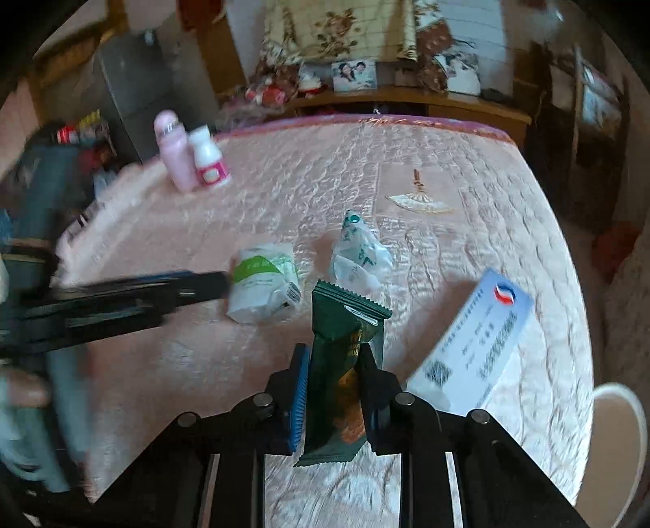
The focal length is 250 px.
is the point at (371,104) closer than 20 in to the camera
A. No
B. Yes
A.

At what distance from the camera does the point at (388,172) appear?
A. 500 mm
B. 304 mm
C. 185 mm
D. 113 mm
B.

